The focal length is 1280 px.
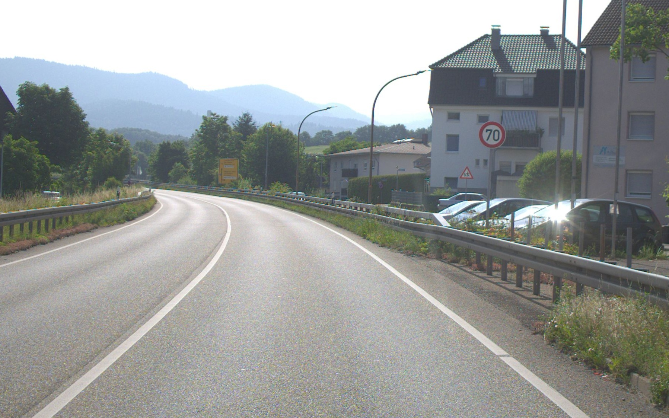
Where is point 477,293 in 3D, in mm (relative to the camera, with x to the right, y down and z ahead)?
(2048, 1209, 18326)

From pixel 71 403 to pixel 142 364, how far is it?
1.83m

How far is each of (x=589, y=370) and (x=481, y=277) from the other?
11126mm

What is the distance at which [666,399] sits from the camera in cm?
869

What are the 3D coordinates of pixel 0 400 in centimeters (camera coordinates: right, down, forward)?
(-236, 135, 906)

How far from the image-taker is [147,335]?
507 inches

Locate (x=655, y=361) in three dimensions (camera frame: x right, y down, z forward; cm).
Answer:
(242, 114, 961)

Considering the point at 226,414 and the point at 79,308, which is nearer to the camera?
the point at 226,414

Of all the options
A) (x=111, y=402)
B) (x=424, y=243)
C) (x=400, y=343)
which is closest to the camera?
(x=111, y=402)

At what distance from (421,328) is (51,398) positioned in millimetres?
5688

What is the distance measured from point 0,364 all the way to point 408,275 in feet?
38.3

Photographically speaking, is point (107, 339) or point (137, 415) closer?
point (137, 415)

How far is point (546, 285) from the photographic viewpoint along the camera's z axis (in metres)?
18.6

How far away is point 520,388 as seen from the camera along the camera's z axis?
9.78 metres

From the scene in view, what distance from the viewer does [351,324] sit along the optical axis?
1405 cm

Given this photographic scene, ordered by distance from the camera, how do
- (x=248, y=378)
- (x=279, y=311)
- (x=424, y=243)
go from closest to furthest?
(x=248, y=378) < (x=279, y=311) < (x=424, y=243)

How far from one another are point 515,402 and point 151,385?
276 cm

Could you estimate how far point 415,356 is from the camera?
11.5 metres

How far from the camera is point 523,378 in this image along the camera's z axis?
10.3 meters

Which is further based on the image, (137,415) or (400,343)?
(400,343)

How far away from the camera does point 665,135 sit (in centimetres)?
5708

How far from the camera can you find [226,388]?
9.58 m

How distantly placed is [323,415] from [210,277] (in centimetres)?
1241
